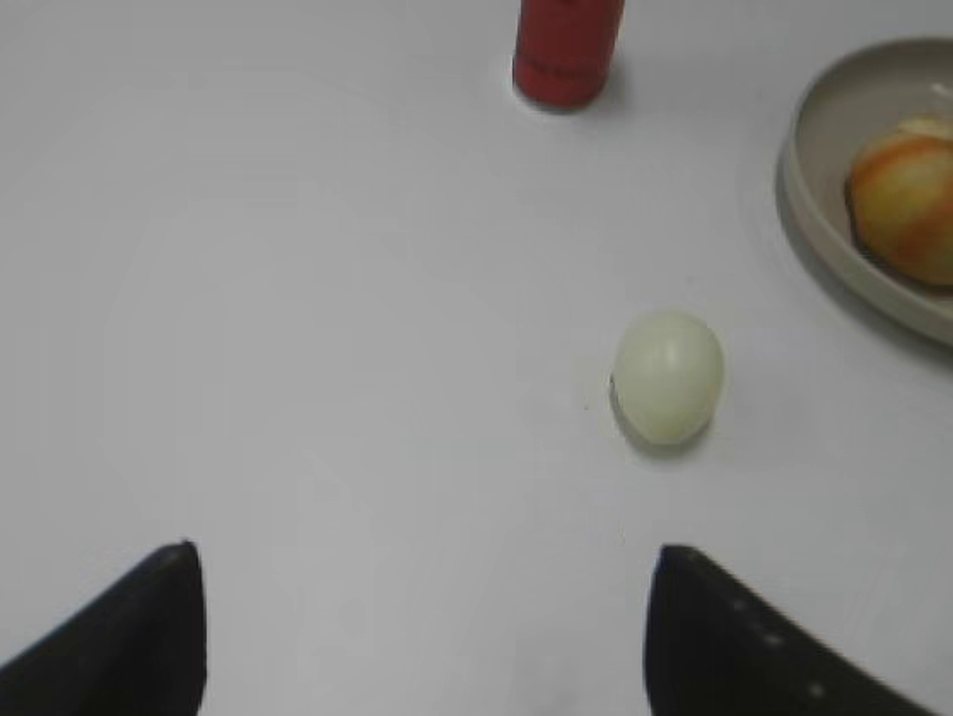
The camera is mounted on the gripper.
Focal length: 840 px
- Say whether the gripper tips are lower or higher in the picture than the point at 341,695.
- Higher
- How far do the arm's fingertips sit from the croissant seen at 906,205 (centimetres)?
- Roughly 39.2 centimetres
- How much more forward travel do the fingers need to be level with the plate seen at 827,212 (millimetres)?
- Roughly 354 millimetres
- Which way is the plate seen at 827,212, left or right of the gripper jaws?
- Right
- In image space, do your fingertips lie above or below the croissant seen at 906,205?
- Below
